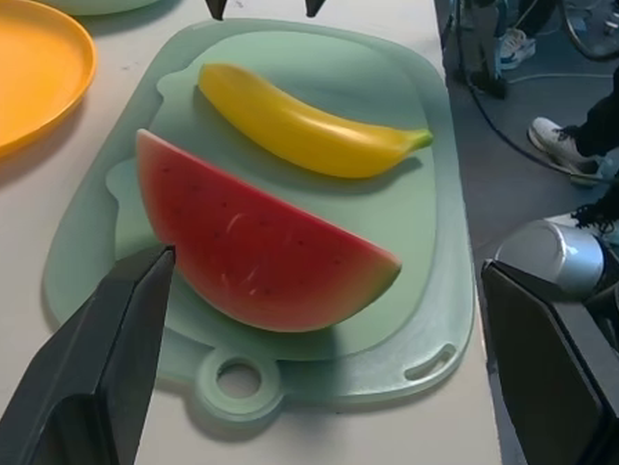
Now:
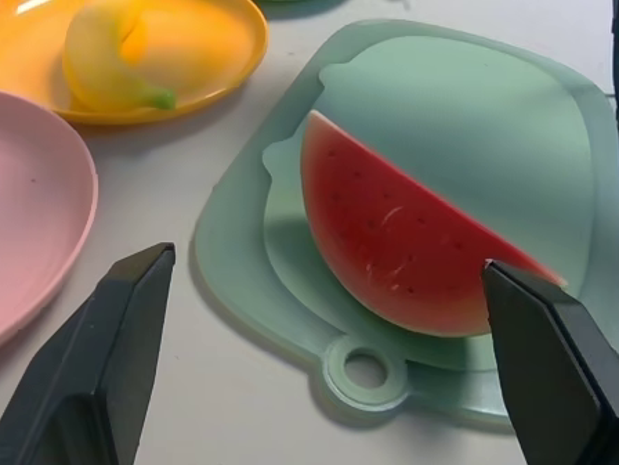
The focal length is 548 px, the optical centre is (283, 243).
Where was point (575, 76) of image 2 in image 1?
[408, 54]
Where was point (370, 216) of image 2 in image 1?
[214, 227]
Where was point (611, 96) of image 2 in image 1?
[441, 70]
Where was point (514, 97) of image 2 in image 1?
[351, 80]
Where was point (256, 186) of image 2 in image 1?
[103, 212]
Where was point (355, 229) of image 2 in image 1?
[203, 242]
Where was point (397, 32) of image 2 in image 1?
[231, 31]
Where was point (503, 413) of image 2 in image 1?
[377, 390]
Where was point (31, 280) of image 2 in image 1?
out of view
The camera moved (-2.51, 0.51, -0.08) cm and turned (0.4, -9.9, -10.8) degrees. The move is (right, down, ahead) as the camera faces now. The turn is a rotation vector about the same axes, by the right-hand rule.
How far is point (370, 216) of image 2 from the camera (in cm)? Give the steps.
In image 1: (214, 227)
Lens distortion: small
Without the rotation = (214, 227) rotated by (-0.4, 9.9, 10.8) degrees = (312, 227)
Shift in x = 312 - 370 = -58 px
Pixels from centre = 312 - 283 = 29 px
Depth = (focal length * move right - pixels from centre * move ahead) / shift = (548 * (-2.51) - 29 * (-0.08)) / (-58) = (-1375.48 - (-2.32)) / (-58) = -1373.16 / (-58) = 23.7 cm
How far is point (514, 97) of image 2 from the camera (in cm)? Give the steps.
In image 1: (351, 80)
Lens distortion: small
Without the rotation = (351, 80) rotated by (-0.4, 9.9, 10.8) degrees = (480, 103)
Shift in x = 480 - 514 = -34 px
Pixels from centre = 480 - 283 = 197 px
Depth = (focal length * move right - pixels from centre * move ahead) / shift = (548 * (-2.51) - 197 * (-0.08)) / (-34) = (-1375.48 - (-15.76)) / (-34) = -1359.72 / (-34) = 40.0 cm
